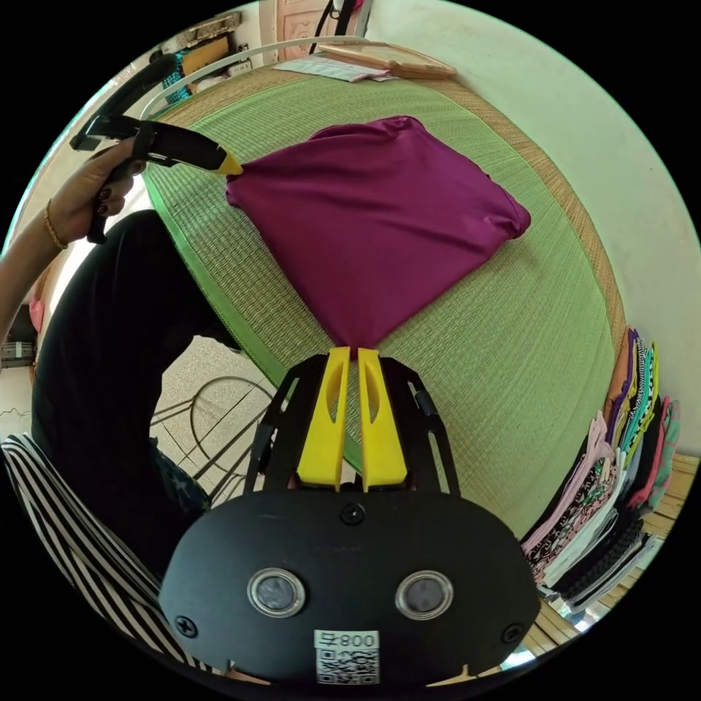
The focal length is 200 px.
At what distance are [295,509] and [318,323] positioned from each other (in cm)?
13.9

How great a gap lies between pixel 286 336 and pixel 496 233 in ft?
0.888

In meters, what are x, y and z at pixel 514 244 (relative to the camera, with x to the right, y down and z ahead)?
(0.244, -0.163, 0.213)

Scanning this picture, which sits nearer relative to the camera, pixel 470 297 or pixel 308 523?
pixel 308 523

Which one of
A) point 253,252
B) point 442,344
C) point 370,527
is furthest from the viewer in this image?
point 442,344

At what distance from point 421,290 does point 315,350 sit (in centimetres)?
11.2

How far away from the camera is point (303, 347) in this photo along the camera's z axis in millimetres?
164

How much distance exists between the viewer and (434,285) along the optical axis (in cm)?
18.1

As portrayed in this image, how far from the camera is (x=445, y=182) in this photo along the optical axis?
0.581 ft

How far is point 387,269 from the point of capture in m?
0.171

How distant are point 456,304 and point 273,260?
0.604 feet

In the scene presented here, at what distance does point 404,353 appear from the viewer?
0.185 metres

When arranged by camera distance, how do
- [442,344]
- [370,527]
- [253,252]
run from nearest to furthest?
[370,527]
[253,252]
[442,344]

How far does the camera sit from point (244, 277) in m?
0.154

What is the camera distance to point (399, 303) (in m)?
0.176

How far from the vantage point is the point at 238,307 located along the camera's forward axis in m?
0.154

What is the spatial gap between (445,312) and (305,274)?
13.9 centimetres

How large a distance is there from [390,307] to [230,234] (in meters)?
0.163

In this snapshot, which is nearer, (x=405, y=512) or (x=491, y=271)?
(x=405, y=512)

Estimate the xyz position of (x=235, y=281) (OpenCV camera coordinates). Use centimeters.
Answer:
(-9.6, -6.4, 15.3)

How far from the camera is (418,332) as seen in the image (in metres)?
0.186

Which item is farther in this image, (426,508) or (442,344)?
(442,344)

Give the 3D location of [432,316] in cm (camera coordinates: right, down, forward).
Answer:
(8.3, -3.9, 18.9)
